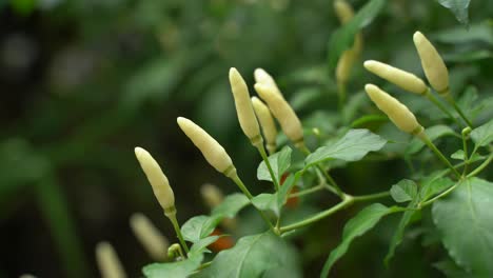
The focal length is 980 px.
In camera coordinates, the unripe pepper at x=244, y=107 has a depth of 17.0 inches.
The estimate for the length of the unripe pepper at x=244, y=107 is 1.4 inches.
The unripe pepper at x=244, y=107 and the green leaf at x=348, y=147 are 1.9 inches apart.
